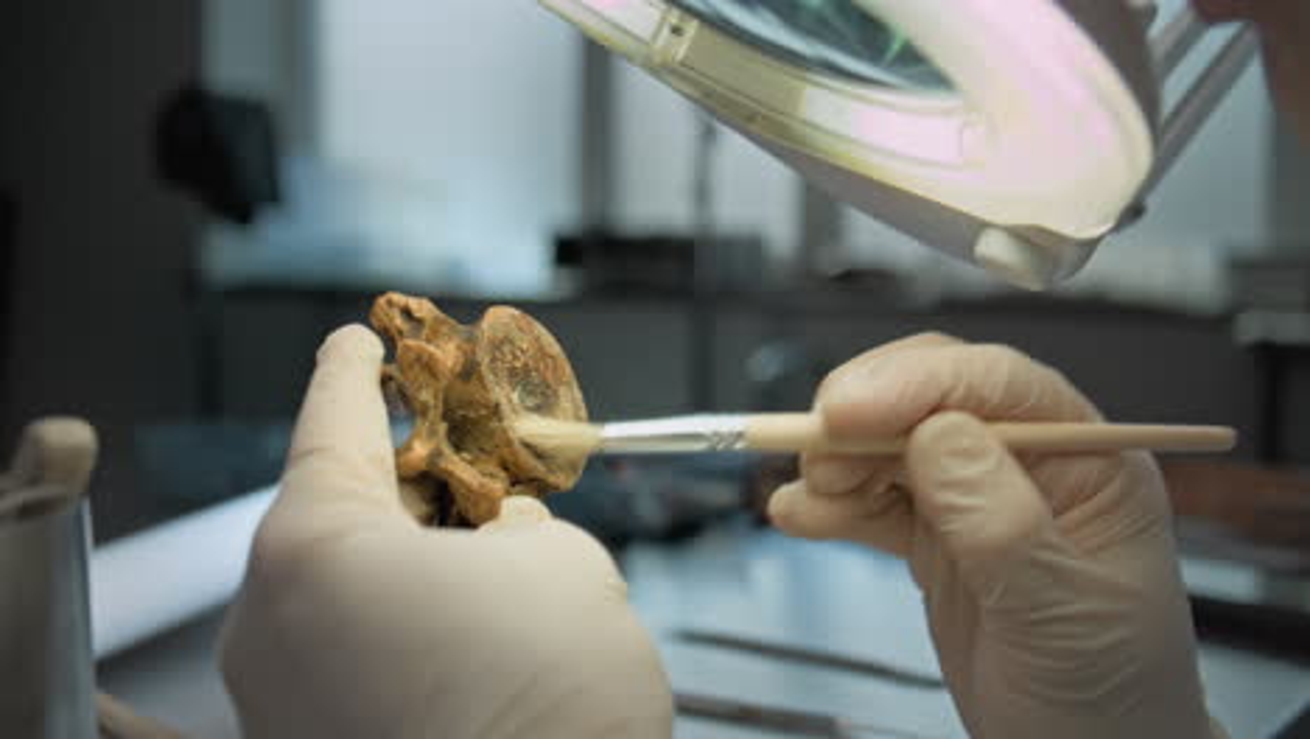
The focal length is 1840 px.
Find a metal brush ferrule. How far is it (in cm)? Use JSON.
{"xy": [675, 435], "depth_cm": 49.5}
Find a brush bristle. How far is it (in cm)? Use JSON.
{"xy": [558, 435], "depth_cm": 53.3}
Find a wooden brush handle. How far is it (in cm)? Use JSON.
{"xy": [1006, 432], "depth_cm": 50.5}
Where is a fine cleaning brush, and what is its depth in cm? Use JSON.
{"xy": [818, 438], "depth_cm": 49.3}
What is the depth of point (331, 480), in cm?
46.8
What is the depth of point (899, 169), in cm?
54.2
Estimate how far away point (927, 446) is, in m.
0.495
